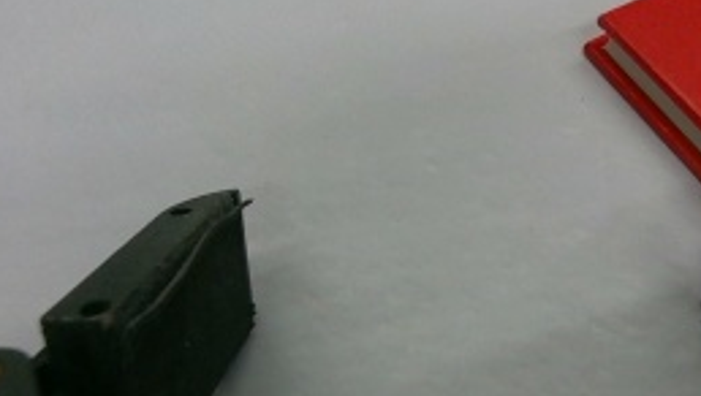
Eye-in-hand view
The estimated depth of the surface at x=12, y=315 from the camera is 11 centimetres.
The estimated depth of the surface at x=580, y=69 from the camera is 12 centimetres.
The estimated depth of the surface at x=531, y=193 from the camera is 11 centimetres.
